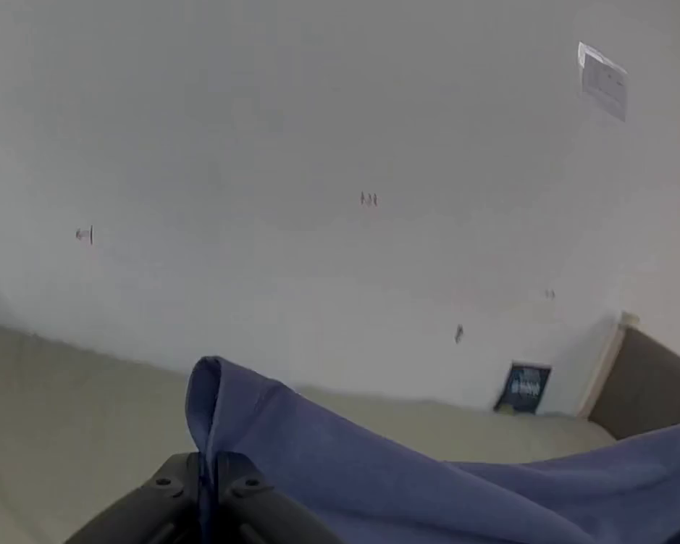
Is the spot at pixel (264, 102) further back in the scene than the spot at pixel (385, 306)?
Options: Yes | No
No
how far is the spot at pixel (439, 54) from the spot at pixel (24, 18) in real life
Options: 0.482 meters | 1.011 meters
1.011 meters
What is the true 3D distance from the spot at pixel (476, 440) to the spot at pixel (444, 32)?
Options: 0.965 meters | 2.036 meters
0.965 meters
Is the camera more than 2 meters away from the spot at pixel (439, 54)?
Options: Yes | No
No
